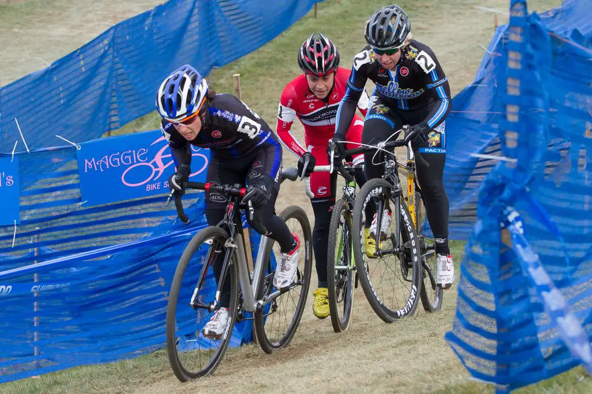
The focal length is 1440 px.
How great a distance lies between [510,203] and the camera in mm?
6828

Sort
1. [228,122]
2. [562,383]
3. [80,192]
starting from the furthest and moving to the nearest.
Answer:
[80,192]
[228,122]
[562,383]

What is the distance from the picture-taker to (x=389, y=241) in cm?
1281

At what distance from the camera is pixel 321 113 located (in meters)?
13.7

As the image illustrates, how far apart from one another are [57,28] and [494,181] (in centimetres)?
3201

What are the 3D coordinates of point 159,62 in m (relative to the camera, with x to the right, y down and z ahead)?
(-2.34, -2.32, 24.70)

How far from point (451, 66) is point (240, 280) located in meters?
20.8

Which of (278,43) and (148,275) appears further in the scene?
(278,43)

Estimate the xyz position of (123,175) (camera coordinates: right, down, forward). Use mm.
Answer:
(-1794, -219, 14922)

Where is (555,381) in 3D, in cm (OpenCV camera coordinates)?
(137, 98, 761)

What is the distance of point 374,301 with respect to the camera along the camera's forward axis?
11.4 m

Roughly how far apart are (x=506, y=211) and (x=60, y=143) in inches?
567

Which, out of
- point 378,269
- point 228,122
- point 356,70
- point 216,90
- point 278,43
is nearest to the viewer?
point 228,122

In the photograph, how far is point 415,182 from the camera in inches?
513

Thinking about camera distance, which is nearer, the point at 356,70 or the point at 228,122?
the point at 228,122

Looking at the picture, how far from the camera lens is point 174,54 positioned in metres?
25.4

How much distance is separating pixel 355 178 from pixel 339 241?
1.66 meters

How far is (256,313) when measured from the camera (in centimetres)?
1126

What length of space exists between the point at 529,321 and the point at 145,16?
59.1ft

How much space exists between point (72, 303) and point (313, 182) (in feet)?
8.94

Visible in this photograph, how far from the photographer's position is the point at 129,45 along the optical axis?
915 inches

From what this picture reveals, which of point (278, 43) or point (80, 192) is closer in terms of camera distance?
point (80, 192)

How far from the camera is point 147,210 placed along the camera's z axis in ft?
50.0
